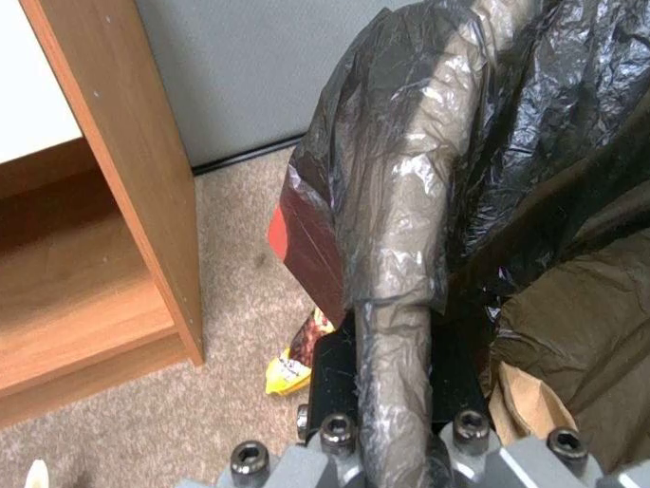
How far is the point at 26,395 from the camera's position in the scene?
0.564 meters

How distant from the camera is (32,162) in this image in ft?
2.377

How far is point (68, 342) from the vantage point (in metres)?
0.559

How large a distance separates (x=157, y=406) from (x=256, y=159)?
0.365 meters

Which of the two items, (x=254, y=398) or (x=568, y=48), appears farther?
(x=254, y=398)

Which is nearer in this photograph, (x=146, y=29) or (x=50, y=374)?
(x=50, y=374)

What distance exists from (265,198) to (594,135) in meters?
0.634

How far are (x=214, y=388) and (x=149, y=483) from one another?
107mm

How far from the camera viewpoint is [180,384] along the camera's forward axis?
22.79 inches

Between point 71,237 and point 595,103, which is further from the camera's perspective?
point 71,237

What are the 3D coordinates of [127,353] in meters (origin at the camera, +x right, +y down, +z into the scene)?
(-0.242, 0.102, 0.572)

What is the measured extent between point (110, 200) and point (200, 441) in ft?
1.057

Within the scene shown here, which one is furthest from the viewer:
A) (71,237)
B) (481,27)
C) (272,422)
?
(71,237)

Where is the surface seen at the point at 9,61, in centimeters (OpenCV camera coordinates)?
(-24.0, -10.4, 36.7)

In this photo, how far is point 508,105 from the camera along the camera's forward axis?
140mm

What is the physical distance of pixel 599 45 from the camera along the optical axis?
13.5cm

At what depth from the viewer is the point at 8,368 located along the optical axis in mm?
552

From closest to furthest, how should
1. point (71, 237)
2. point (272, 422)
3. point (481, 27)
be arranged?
point (481, 27)
point (272, 422)
point (71, 237)

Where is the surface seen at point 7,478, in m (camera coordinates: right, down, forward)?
(-0.373, 0.207, 0.542)

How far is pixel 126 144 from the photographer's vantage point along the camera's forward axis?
47.8 centimetres

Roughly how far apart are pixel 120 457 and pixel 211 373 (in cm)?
12.3

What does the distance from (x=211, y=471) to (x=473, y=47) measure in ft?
1.562

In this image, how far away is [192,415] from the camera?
55.2 centimetres
